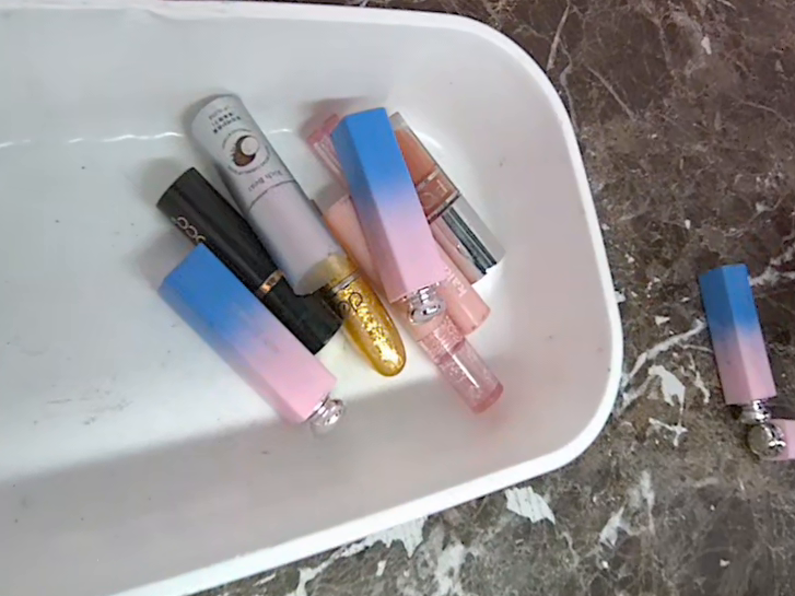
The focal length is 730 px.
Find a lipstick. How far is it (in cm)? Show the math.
Location: (219, 308)
Edges: (178, 265), (332, 424)
Size in the image = √((332 − 178)² + (424 − 265)²) = 221 px
Real size ≈ 7.8 cm
Distance = focal length × real size ÷ size in the image = 730 × 7.8 ÷ 221 = 25.8 cm
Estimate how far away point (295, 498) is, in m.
0.268
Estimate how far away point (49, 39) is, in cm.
22.3
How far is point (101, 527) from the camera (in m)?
0.246
